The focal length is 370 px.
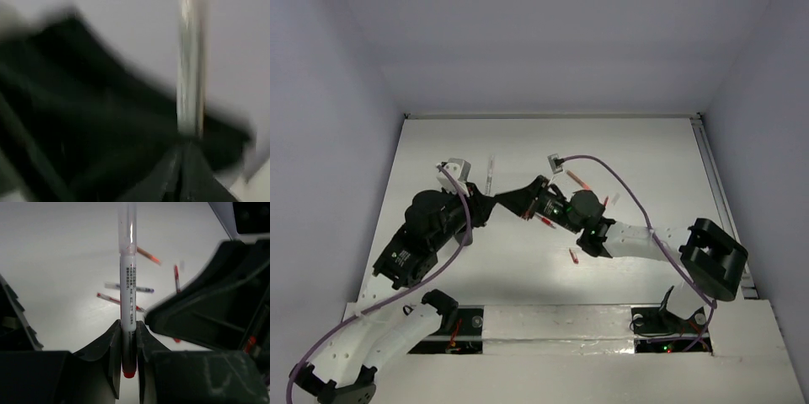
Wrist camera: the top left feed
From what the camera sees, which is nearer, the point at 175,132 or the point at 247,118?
the point at 175,132

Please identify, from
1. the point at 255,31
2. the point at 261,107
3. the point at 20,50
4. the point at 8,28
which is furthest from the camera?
the point at 261,107

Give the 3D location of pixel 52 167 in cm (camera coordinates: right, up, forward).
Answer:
(-3.6, -2.9, 17.0)

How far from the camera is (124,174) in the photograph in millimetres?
163

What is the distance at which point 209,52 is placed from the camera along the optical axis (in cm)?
57.3

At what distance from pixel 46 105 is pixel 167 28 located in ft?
1.389

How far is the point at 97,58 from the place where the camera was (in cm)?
19.2

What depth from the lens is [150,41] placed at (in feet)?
1.881

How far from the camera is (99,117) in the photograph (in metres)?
0.160

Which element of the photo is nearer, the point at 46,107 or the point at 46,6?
the point at 46,107

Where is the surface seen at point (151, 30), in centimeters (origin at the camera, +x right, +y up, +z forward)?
(2.6, 10.7, 56.6)

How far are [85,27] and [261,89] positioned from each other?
1.483 feet

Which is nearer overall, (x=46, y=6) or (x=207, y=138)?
(x=207, y=138)

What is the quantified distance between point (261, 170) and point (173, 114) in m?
0.505

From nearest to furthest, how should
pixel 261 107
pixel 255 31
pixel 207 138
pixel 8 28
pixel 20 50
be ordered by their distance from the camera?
1. pixel 207 138
2. pixel 20 50
3. pixel 8 28
4. pixel 255 31
5. pixel 261 107

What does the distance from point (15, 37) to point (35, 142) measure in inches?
2.03

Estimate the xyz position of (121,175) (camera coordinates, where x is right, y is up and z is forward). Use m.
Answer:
(-0.006, -0.032, 0.164)

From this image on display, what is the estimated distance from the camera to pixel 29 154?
0.576ft

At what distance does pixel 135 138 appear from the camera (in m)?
0.157

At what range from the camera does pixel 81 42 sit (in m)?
0.196

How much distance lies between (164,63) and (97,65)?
1.325 feet

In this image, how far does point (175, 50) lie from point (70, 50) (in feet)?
1.310

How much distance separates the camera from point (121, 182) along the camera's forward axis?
0.541 feet
